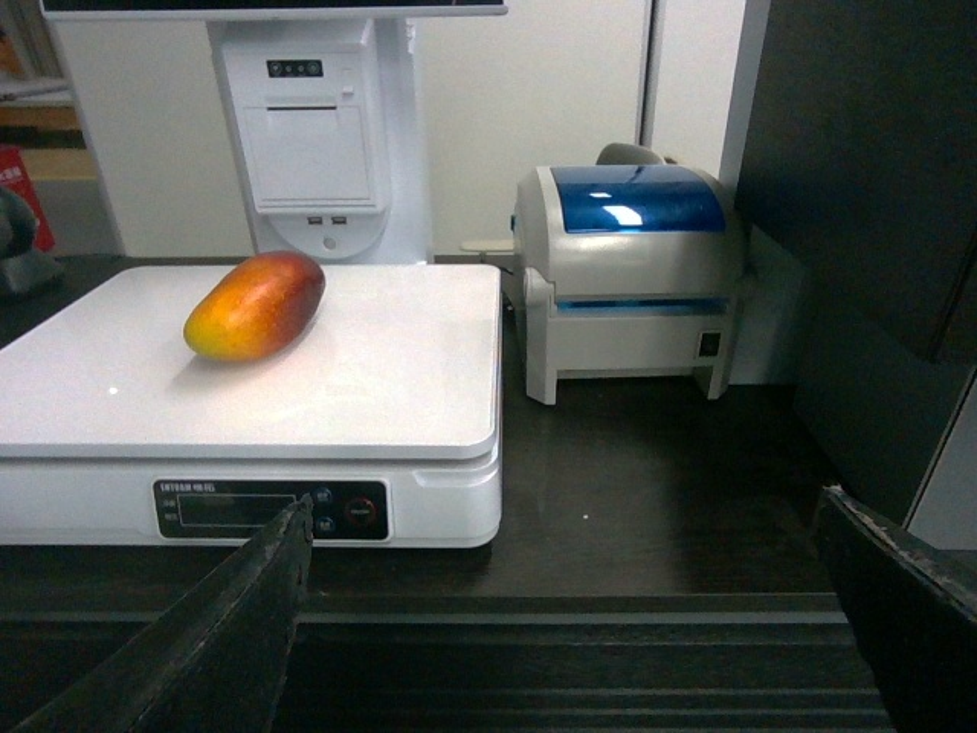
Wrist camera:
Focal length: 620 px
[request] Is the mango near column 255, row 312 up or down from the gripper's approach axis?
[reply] Go down.
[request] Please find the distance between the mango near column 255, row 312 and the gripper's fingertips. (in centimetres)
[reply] My estimate: 33.4 centimetres.
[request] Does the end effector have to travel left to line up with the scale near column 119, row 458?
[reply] Yes
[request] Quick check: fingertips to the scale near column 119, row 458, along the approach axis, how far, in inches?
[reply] Around 7.6 inches forward.
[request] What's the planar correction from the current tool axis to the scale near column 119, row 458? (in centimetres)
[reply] Go 22.2 centimetres left and 13.8 centimetres down.
